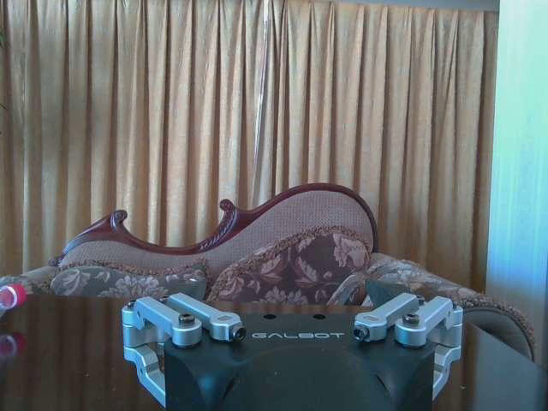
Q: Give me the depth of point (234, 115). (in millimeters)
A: 2273 millimeters.
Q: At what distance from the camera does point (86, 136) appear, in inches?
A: 89.5 inches.
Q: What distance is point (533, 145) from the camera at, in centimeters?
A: 165.5 centimeters.
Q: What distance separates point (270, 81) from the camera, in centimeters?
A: 229.3 centimeters.
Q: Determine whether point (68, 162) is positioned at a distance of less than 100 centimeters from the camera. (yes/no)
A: No.
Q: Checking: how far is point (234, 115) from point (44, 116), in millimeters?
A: 1285 millimeters.
